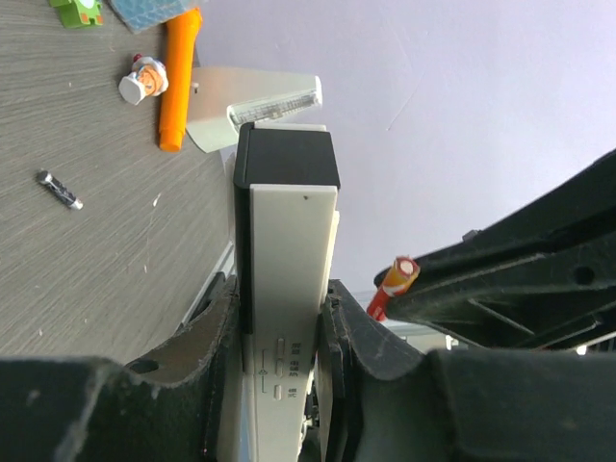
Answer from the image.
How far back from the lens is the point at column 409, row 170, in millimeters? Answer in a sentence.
Looking through the camera, the point at column 409, row 170 is about 793 mm away.
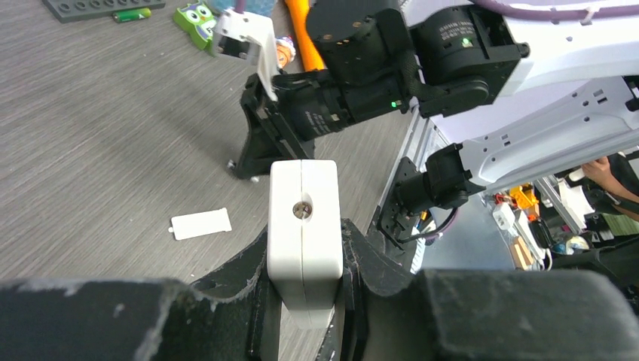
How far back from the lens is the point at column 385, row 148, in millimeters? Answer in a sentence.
Looking through the camera, the point at column 385, row 148 is about 639 mm away.
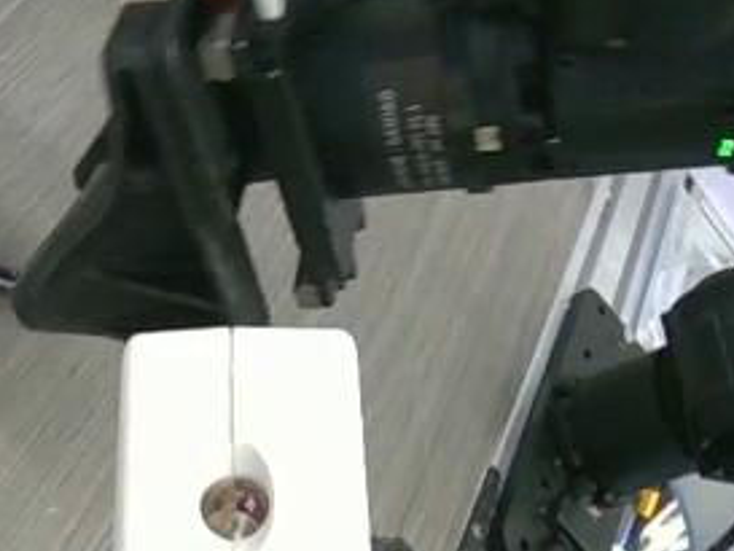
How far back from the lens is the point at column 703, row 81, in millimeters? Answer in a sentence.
Looking through the camera, the point at column 703, row 81 is about 264 mm away.
